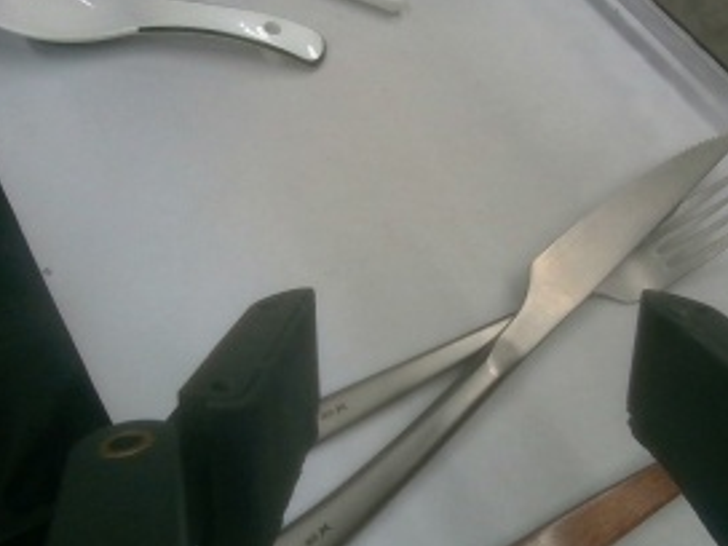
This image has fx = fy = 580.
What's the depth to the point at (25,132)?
About 22.7 centimeters.
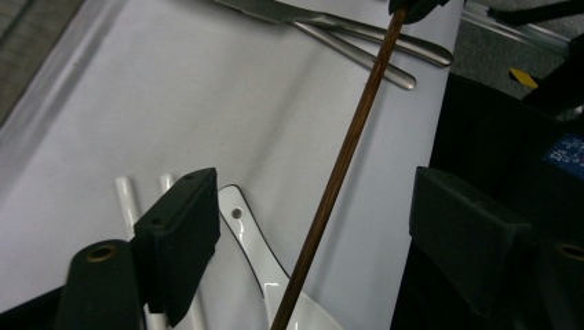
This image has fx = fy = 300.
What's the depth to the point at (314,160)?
About 19.9 centimeters.
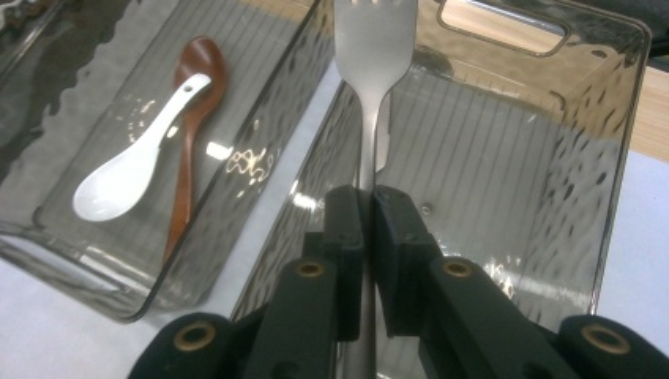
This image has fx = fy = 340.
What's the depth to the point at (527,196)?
About 24.4 centimeters.
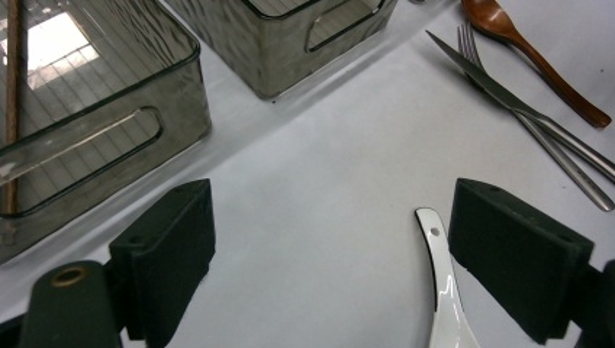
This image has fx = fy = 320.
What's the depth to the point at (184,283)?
About 7.8 centimeters.
